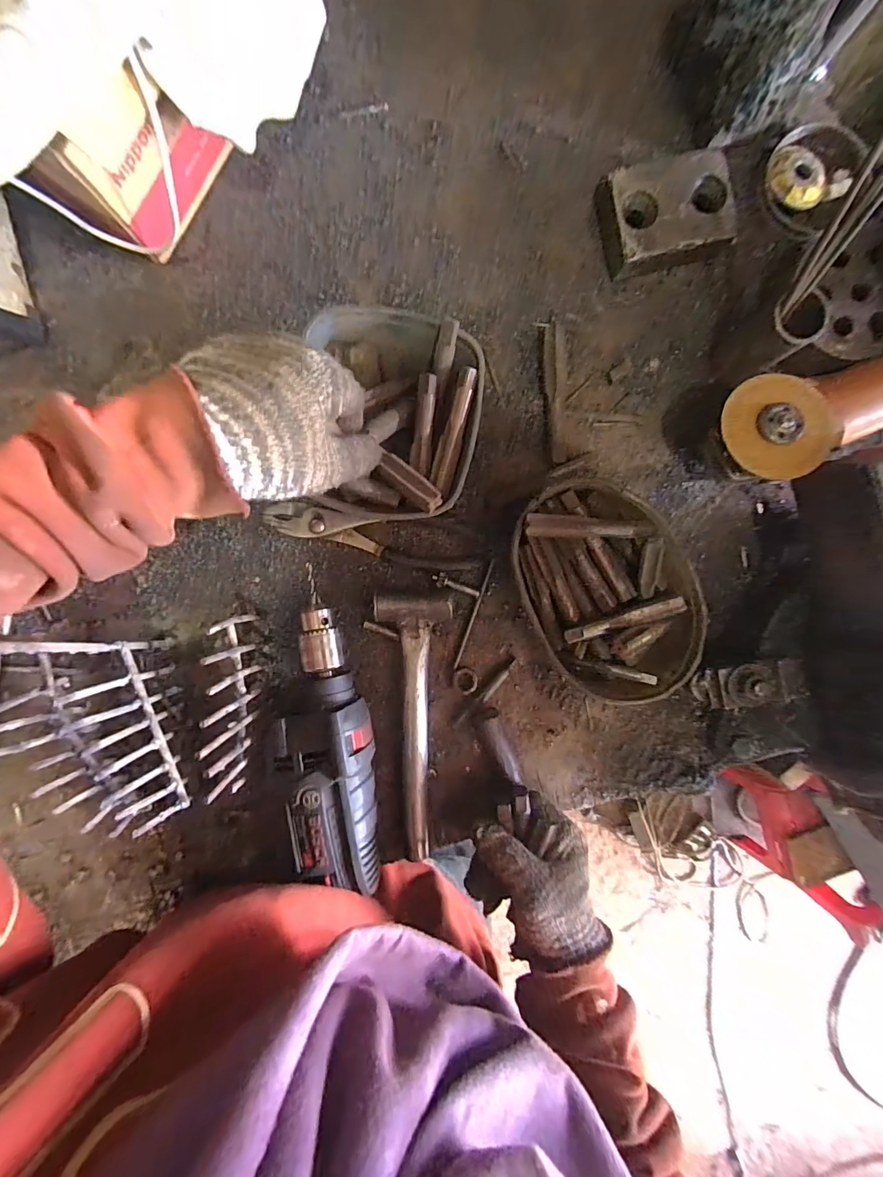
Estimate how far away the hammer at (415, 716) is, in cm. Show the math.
Opposite edges: (412, 595), (412, 859)
Real span across the line of sight ~ 24.6 cm
Span in pixels = 859 - 595 = 264 px
Focal length ~ 440 px
Depth = focal length * real span / span in pixels = 440 * 24.6 / 264 = 41.0 cm
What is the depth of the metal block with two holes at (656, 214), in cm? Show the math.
Opposite edges: (597, 227), (734, 194)
Real span across the line of sight ~ 12.2 cm
Span in pixels = sqrt((734 - 597)**2 + (227 - 194)**2) = 141 px
Depth = focal length * real span / span in pixels = 440 * 12.2 / 141 = 38.1 cm
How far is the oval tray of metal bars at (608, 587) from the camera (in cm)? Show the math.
Opposite edges: (608, 481), (608, 704)
Real span across the line of sight ~ 19.8 cm
Span in pixels = 704 - 481 = 223 px
Depth = focal length * real span / span in pixels = 440 * 19.8 / 223 = 39.1 cm
